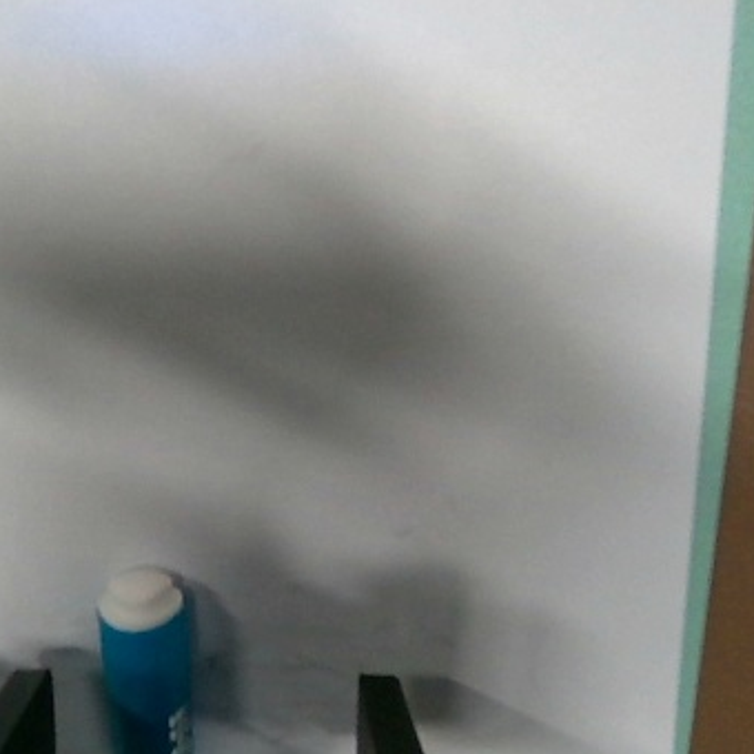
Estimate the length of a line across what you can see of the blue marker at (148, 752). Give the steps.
Physical size ≈ 1.5 cm
Edges: (114, 753), (193, 751)
Size in the image = sqrt((193 - 114)^2 + (753 - 751)^2) = 79 px
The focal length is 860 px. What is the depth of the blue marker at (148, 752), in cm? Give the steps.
Distance = focal length * physical size / size in the image = 860 * 1.5 / 79 = 16.3 cm
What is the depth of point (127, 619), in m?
0.152
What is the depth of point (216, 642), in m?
0.165
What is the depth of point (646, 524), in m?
0.155
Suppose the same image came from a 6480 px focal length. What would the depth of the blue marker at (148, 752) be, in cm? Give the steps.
Distance = focal length * physical size / size in the image = 6480 * 1.5 / 79 = 123.0 cm
